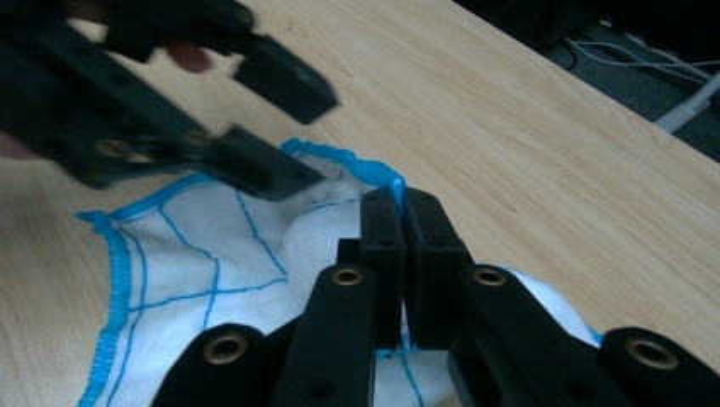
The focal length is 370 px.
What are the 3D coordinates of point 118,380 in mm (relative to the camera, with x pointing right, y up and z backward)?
(-108, -79, -163)

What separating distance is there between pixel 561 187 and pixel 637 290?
0.270 feet

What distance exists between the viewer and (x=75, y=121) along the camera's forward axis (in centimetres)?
10.0

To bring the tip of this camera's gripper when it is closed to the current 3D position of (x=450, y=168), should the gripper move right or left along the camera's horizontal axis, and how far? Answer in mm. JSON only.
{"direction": "right", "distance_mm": 57}

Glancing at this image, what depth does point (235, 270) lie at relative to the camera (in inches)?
7.65

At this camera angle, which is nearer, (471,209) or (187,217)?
(187,217)

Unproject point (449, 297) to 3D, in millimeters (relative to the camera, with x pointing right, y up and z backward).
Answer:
(19, -20, -78)

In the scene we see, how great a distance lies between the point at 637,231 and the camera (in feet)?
0.82

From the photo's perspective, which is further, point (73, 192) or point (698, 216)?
point (698, 216)

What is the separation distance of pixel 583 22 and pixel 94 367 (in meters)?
2.05

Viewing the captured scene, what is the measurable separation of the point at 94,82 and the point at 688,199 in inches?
14.32

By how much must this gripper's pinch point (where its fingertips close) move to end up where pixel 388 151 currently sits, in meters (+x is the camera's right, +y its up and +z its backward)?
(0.012, 0.044, -0.158)

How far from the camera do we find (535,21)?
134.8 centimetres

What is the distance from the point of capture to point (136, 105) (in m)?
0.10

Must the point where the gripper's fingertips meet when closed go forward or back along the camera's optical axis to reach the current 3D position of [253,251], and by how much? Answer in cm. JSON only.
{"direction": "forward", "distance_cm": 9.1}

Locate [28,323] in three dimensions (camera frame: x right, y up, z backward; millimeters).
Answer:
(-158, -57, -175)

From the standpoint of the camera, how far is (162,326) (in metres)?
0.17

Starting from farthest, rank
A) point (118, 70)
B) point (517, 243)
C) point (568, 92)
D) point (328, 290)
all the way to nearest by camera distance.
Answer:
point (568, 92) → point (517, 243) → point (118, 70) → point (328, 290)

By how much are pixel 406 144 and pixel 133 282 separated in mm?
194

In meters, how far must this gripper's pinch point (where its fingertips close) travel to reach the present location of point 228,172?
0.06

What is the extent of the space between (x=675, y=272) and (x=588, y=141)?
118 mm

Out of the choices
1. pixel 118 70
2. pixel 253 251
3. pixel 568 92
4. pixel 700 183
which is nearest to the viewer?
pixel 118 70

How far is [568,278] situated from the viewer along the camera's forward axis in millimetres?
221

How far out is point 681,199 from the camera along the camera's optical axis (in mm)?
273

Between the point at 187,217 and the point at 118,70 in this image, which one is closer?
the point at 118,70

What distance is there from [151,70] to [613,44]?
199.9cm

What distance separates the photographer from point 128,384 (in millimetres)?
163
